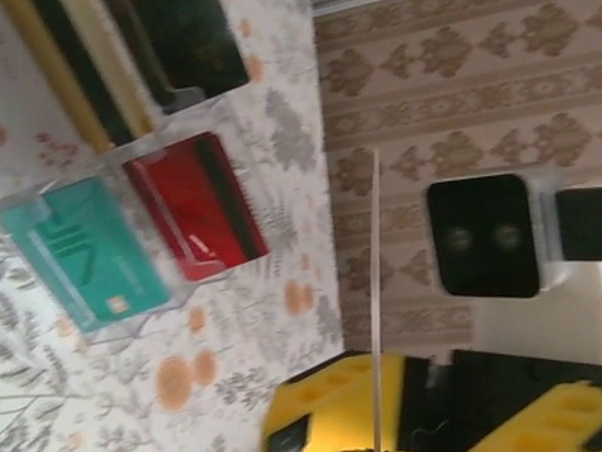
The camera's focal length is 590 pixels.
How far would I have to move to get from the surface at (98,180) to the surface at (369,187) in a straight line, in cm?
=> That's roughly 53.6 centimetres.
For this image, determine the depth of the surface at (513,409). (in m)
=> Roughly 0.174 metres.
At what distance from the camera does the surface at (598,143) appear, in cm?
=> It's about 69.5 centimetres away.
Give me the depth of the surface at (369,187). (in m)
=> Roughly 0.815 metres.
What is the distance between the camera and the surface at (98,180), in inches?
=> It's 12.5 inches away.
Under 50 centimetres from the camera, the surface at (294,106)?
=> no
